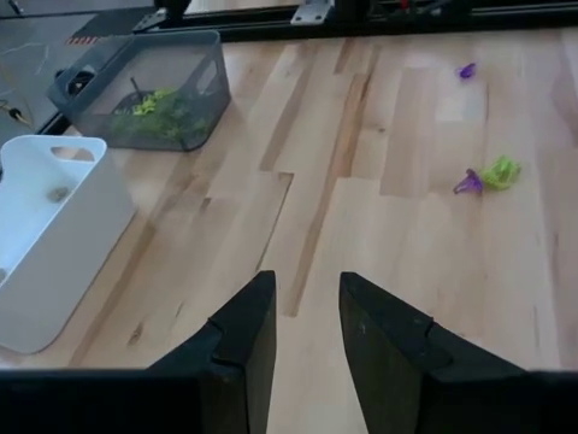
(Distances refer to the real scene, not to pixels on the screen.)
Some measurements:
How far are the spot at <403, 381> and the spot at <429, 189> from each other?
0.322 metres
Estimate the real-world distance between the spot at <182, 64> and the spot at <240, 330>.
0.580 metres
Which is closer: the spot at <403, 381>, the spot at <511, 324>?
The spot at <403, 381>
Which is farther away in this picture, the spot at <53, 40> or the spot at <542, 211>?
The spot at <53, 40>
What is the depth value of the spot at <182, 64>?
0.573 metres
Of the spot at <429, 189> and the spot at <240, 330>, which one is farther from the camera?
The spot at <429, 189>
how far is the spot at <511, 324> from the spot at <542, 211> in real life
0.111 metres
